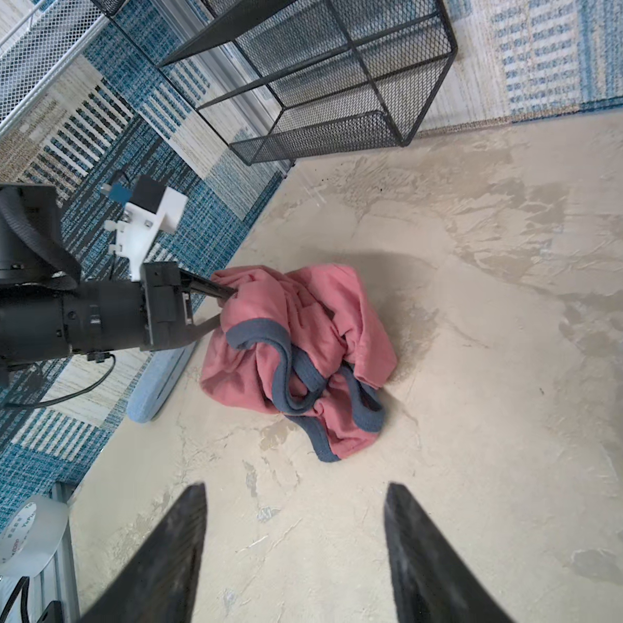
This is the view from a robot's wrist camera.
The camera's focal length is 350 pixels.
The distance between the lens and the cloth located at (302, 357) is twelve inches.
